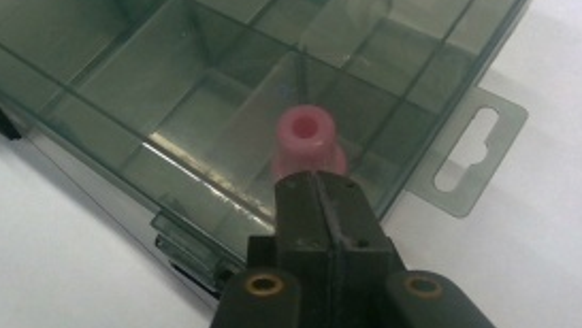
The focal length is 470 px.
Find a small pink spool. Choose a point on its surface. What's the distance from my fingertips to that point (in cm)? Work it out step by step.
Where the fingertips would meet: at (308, 216), depth ≈ 11.2 cm
Small pink spool: at (305, 130), depth ≈ 13.5 cm
Ahead = object depth − fingertip depth = 13.5 − 11.2 = 2.3 cm
Right of the fingertips ≈ 0.1 cm
Down from the fingertips ≈ -2.3 cm
Distance = √(ahead² + right² + down²) = √(2.3² + 0.1² + (-2.3)²) = 3.3 cm
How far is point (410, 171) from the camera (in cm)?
12.7
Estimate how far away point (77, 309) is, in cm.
16.2
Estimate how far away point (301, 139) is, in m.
0.131
